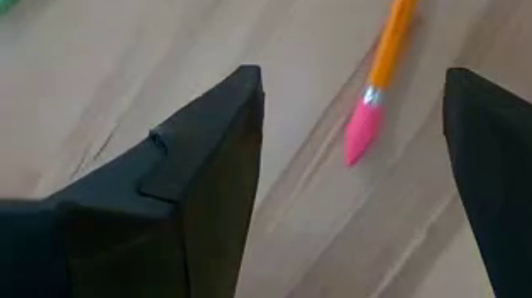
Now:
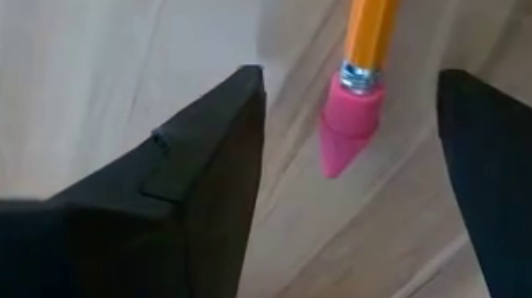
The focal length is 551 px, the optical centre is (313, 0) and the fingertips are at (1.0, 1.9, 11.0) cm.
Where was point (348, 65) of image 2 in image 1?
[370, 87]
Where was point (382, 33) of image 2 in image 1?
[390, 68]
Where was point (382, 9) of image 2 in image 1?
[392, 54]
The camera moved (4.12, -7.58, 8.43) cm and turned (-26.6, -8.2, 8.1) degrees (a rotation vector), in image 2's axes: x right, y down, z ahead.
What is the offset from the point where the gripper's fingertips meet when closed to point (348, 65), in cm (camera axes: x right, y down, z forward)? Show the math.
In image 1: (370, 87)
Lens distortion: small
Corrected for the turn = (370, 87) rotated by (26.6, 8.2, -8.1) degrees = (450, -192)
Parallax in y = -192 - 65 = -257 px
Pixels from centre = -192 - 0 = -192 px
Depth = (focal length * move down - pixels from centre * move ahead) / parallax = (551 * (-7.58) - (-192) * 8.43) / (-257) = (-4176.58 - (-1618.56)) / (-257) = -2558.02 / (-257) = 10.0 cm
Right of the camera = (x - centre x) * depth / focal length = (348 - 313) * 10.0 / 551 = 0.6 cm
Down from the camera = (y - centre y) * depth / focal length = (65 - 0) * 10.0 / 551 = 1.2 cm
From the fingertips = (right, down, depth) - fingertips = (0.6, 1.2, 10.0) - (1.0, 1.9, 11.0) = (-0.4, -0.7, -1.0) cm
If I closed now, would that point be between the fingertips? maybe
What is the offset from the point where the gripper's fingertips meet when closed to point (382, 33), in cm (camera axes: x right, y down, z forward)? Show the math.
In image 1: (390, 68)
Lens distortion: small
Corrected for the turn = (390, 68) rotated by (26.6, 8.2, -8.1) degrees = (471, -217)
Parallax in y = -217 - 33 = -250 px
Pixels from centre = -217 - 0 = -217 px
Depth = (focal length * move down - pixels from centre * move ahead) / parallax = (551 * (-7.58) - (-217) * 8.43) / (-250) = (-4176.58 - (-1829.31)) / (-250) = -2347.27 / (-250) = 9.4 cm
Right of the camera = (x - centre x) * depth / focal length = (382 - 313) * 9.4 / 551 = 1.2 cm
Down from the camera = (y - centre y) * depth / focal length = (33 - 0) * 9.4 / 551 = 0.6 cm
From the fingertips = (right, down, depth) - fingertips = (1.2, 0.6, 9.4) - (1.0, 1.9, 11.0) = (0.2, -1.3, -1.6) cm
If I closed now, would that point be between the fingertips? maybe
